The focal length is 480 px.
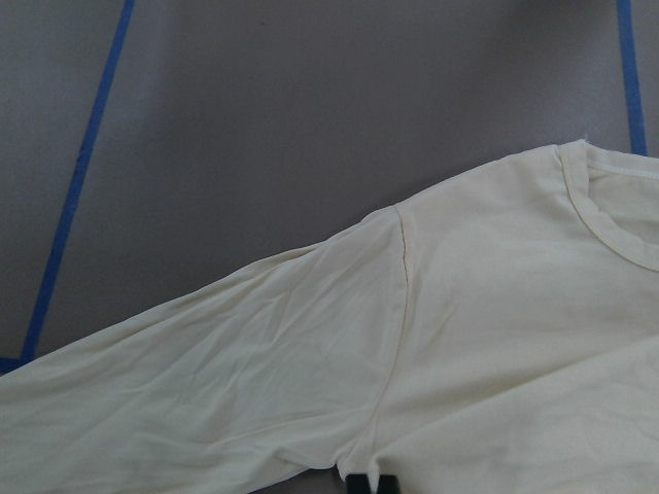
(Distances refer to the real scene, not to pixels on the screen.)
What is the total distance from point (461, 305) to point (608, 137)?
159 mm

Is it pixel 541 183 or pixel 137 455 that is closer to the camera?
pixel 137 455

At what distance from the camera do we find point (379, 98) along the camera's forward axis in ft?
1.157

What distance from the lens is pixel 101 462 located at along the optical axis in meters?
0.289

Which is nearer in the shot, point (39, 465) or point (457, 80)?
point (39, 465)

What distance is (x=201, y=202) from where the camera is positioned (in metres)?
0.340

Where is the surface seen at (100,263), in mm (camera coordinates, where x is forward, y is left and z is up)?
(333, 161, -13)

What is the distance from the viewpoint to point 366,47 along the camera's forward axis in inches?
14.48

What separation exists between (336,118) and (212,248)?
0.130 m

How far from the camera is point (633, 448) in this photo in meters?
0.257

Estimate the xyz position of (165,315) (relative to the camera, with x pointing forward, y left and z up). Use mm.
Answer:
(315, 109, -46)

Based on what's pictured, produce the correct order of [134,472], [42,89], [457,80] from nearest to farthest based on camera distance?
[134,472]
[457,80]
[42,89]

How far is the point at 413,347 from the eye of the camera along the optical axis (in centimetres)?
28.9

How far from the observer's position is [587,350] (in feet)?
0.919

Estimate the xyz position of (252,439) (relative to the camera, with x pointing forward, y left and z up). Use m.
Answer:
(0.285, 0.047, -0.117)

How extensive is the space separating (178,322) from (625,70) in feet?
1.180

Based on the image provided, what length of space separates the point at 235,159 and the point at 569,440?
0.277 meters

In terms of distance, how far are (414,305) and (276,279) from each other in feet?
0.299

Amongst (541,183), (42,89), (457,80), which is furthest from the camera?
(42,89)

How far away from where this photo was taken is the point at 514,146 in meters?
0.331

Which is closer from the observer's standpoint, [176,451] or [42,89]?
[176,451]

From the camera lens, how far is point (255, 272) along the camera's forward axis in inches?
12.55
